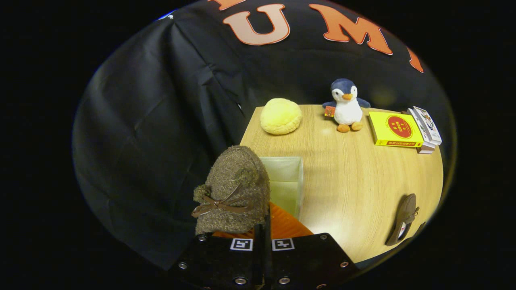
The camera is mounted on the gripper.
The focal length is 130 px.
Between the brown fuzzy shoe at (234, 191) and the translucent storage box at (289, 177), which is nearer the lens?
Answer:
That's the brown fuzzy shoe.
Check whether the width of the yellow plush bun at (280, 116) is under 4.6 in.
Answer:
nope
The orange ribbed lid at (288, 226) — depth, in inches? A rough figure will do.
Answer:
It's 4 in away.
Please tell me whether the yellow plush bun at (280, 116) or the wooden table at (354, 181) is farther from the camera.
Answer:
The yellow plush bun is further away.
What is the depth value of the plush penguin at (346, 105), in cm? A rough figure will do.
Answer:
Looks like 38 cm.
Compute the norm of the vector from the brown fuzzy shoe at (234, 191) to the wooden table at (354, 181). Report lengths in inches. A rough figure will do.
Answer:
The distance is about 15 in.
